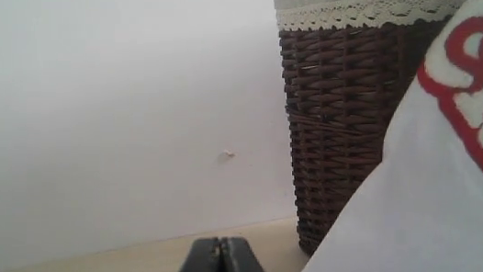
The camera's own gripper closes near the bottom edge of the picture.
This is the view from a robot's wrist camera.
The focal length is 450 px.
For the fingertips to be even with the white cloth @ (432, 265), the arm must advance 0.133 meters.
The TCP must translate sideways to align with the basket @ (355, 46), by 0.134 meters right.
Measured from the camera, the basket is 0.440 meters away.
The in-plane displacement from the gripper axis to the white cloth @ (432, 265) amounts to 0.129 meters right and 0.089 meters down.
